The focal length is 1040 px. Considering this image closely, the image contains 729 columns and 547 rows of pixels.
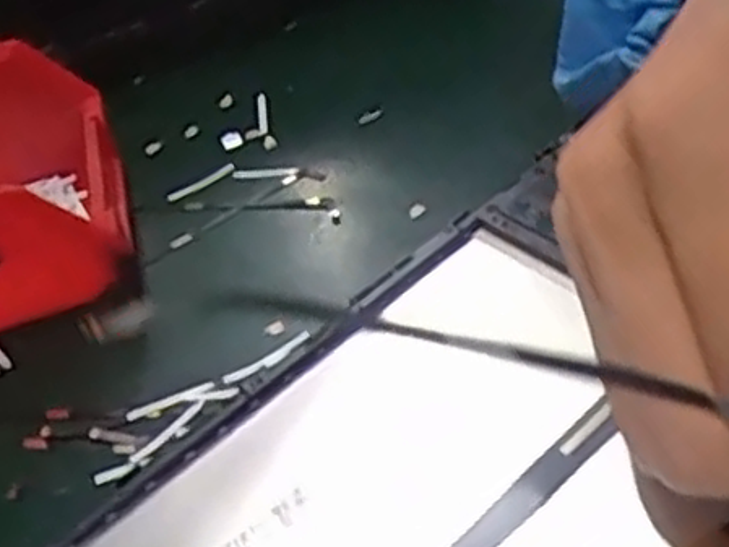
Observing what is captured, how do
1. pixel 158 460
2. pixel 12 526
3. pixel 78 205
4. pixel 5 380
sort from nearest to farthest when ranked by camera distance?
pixel 158 460 → pixel 12 526 → pixel 5 380 → pixel 78 205

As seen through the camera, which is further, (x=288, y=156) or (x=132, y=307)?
(x=288, y=156)

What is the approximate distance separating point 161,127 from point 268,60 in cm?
6.6

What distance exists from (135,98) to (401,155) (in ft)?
0.499

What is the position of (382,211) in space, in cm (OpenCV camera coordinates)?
(0.7, -2.6, 43.1)

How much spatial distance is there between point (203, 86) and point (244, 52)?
0.029m

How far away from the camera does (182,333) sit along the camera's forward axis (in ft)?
1.328

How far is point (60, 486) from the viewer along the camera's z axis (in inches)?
14.37

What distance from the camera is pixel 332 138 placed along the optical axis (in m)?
0.481

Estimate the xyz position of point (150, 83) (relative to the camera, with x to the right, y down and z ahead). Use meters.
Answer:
(-0.110, -0.098, 0.532)

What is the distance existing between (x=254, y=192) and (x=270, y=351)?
3.63 inches

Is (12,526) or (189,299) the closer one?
(12,526)

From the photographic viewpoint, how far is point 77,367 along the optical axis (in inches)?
15.85

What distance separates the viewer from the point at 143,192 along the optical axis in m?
0.476

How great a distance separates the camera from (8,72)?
453 mm

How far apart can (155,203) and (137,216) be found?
1.1cm

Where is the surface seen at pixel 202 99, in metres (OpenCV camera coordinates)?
(-0.081, -0.087, 0.518)

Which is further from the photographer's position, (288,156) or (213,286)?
(288,156)

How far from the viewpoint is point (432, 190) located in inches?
17.12

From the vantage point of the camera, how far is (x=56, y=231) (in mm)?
393

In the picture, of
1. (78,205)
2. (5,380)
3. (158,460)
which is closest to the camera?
(158,460)

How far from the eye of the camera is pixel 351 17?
1.731 ft

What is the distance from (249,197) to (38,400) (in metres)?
0.123
